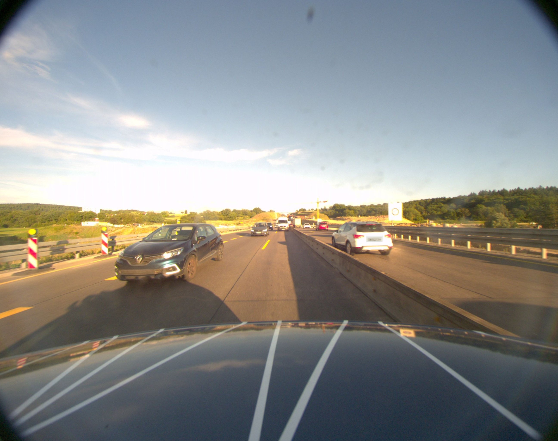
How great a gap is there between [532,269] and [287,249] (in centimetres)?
975

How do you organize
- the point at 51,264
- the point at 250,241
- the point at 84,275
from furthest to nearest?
the point at 250,241
the point at 51,264
the point at 84,275

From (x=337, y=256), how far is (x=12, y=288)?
935 cm

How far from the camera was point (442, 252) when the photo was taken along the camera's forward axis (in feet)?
34.4

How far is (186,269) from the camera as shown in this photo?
512cm

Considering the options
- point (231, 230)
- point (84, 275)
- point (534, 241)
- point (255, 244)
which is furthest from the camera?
point (231, 230)

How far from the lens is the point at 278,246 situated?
44.1 ft

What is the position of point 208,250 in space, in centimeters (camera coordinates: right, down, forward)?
(-245, 96, 670)

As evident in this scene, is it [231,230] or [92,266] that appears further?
[231,230]

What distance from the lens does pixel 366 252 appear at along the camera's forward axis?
6662 millimetres

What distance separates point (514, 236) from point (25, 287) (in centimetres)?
1728

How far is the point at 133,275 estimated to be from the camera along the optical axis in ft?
15.0

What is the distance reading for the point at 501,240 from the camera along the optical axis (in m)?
8.71

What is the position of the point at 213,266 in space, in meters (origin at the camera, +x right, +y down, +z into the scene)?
(-2.55, 1.69, 7.54)

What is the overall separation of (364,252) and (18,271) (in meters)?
13.3

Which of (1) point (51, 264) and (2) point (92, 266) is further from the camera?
(1) point (51, 264)

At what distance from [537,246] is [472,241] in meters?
2.56

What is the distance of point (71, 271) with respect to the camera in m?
7.36

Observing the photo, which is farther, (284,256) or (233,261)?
(284,256)

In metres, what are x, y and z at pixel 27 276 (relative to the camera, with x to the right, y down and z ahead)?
(-8.29, 1.75, 6.42)

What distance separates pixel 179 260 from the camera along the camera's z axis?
501 cm

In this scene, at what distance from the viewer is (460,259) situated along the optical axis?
8.38 metres

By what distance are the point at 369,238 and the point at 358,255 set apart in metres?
0.93
